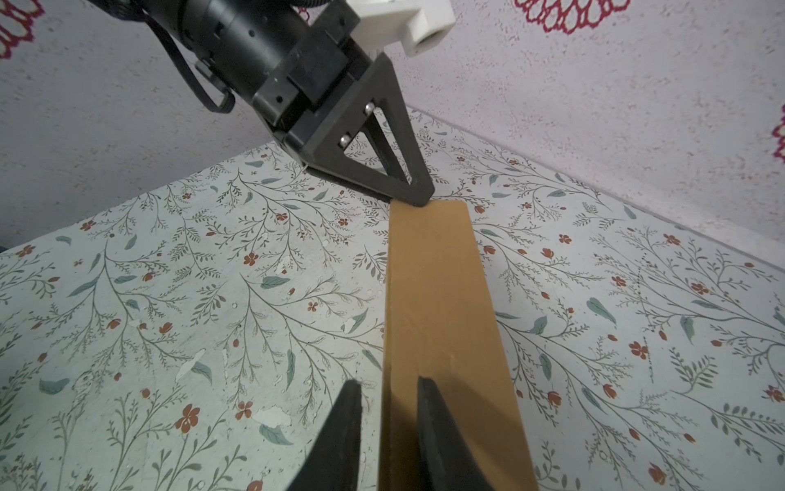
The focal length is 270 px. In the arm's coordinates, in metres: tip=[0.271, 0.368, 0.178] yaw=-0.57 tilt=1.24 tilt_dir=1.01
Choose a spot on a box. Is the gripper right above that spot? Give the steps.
Box: pixel (437, 298)
Going straight down, the gripper lands at: (391, 406)
Offset right in the picture ≈ 0.023 m
Offset up in the picture ≈ 0.048 m
Picture right, in the arm's axes = (cos(yaw), sin(yaw)) = (cos(-0.57), sin(-0.57)) = (0.842, -0.540)
Picture up, in the arm's axes = (-sin(yaw), cos(yaw)) = (0.540, 0.842)
Move = offset right × picture right + offset up × picture up = 0.023 × (0.842, -0.540) + 0.048 × (0.540, 0.842) = (0.045, 0.028) m
Target = tip + move = (0.271, 0.368) + (0.045, 0.028) = (0.316, 0.396) m
Distance to move = √(0.045² + 0.028²) = 0.053 m
Lined up (within 0.02 m)? 0.053 ≥ 0.02, so no
